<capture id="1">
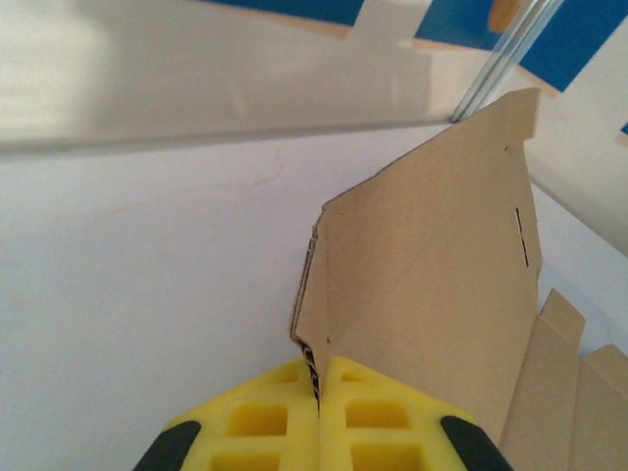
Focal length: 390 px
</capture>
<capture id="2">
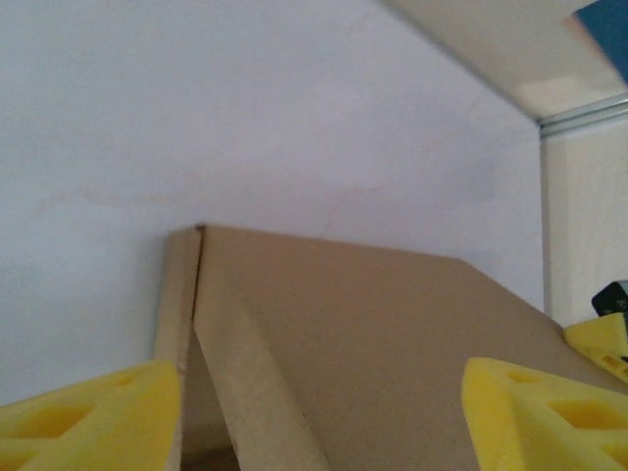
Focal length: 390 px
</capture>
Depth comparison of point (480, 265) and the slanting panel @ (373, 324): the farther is point (480, 265).
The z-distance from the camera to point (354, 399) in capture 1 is 2.8 inches.
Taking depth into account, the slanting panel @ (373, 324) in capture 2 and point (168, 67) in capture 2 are 9.3 inches apart.
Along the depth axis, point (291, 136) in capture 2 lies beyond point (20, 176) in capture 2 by 5.0 inches.
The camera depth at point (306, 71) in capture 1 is 18.4 inches.
